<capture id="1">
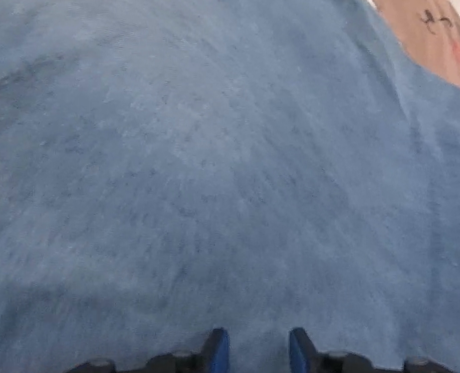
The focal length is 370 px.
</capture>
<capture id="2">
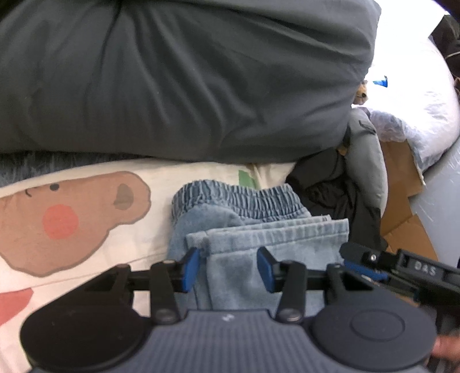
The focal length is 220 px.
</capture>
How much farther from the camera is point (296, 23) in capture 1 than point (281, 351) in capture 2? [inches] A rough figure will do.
6 inches

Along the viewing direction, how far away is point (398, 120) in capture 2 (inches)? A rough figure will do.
16 inches

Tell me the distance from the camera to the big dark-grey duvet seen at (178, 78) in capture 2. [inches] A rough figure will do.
7 inches

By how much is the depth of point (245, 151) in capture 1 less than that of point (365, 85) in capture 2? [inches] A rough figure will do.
10 inches

